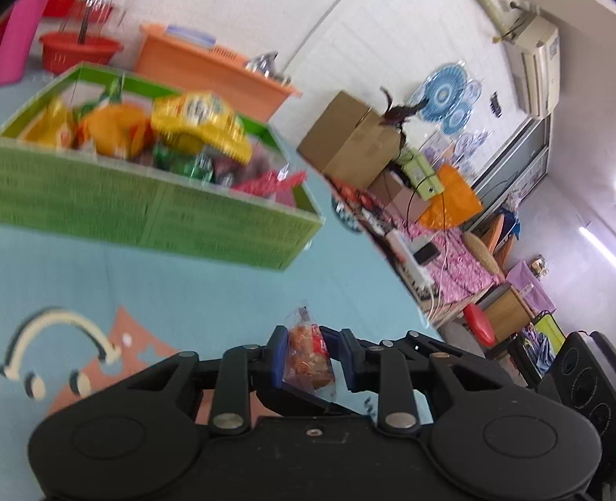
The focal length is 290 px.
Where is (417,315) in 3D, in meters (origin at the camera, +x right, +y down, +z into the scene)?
(0.152, 0.090, 0.379)

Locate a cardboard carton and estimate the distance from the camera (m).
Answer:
[350,139], 0.769 m

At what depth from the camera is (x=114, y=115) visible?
161 millimetres

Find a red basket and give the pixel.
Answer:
[80, 50]

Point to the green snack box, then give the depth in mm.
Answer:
[158,217], 179 mm

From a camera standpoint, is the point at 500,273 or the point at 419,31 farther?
the point at 500,273

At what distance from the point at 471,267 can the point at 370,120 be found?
99.6 cm

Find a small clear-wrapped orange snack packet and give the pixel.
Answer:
[309, 361]

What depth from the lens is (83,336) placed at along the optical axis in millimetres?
124

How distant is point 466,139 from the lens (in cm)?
133.3

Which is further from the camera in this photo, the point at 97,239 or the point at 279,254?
the point at 279,254

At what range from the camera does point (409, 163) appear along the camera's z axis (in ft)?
3.143

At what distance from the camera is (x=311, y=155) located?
851 millimetres

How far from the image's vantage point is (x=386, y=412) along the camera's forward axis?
0.196 feet

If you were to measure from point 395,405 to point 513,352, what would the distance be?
7.114 feet

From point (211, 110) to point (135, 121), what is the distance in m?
0.060

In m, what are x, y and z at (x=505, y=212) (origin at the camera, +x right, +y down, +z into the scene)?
(1.952, -0.407, 2.405)

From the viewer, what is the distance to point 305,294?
27.5cm

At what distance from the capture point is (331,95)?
787 mm

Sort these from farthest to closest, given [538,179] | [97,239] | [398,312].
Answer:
[538,179]
[398,312]
[97,239]

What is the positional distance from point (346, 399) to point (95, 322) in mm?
188
